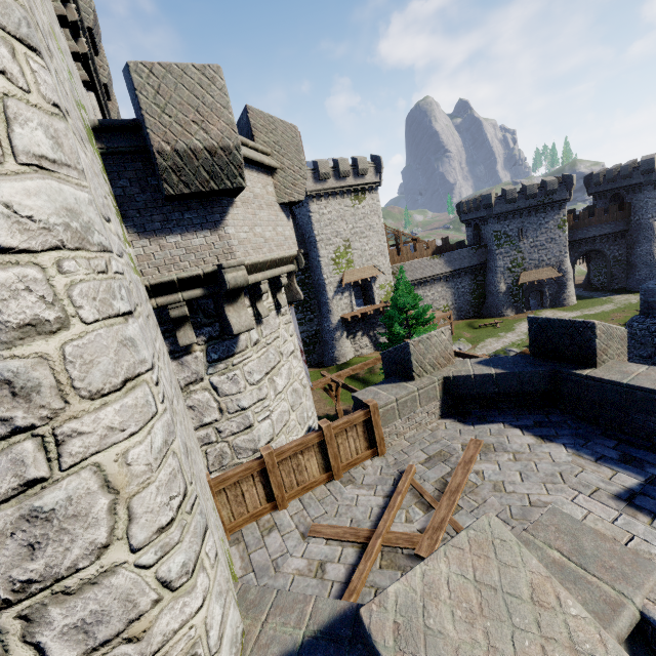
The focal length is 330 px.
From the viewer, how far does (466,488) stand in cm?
567

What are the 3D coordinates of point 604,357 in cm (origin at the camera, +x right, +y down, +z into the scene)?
(557, 59, 661)

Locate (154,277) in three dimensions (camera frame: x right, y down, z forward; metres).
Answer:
(-3.01, -0.88, 5.69)

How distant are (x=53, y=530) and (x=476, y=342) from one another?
138 ft

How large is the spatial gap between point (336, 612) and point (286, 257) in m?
7.06

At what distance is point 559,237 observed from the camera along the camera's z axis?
146 feet

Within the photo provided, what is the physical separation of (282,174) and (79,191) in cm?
682

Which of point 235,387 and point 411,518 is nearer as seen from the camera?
point 411,518

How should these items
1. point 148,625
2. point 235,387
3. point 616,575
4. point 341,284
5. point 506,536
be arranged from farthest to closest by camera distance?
point 341,284 → point 235,387 → point 616,575 → point 506,536 → point 148,625

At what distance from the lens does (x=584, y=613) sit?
219 centimetres

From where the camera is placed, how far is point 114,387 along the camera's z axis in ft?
6.82

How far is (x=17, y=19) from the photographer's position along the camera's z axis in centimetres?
192

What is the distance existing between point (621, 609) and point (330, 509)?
3989 millimetres

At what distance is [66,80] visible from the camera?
10.8 ft

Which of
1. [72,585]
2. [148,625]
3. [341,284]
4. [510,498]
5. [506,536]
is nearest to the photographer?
[72,585]

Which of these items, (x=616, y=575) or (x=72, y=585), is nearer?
(x=72, y=585)

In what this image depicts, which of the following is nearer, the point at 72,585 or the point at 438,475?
the point at 72,585

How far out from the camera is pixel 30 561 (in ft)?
6.07

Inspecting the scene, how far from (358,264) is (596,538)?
37782 millimetres

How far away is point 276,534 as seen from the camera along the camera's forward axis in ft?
18.2

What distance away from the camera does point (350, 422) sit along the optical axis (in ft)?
21.5

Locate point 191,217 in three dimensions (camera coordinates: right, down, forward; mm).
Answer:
(-2449, -1972, 5871)

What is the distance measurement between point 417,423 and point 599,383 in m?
3.54
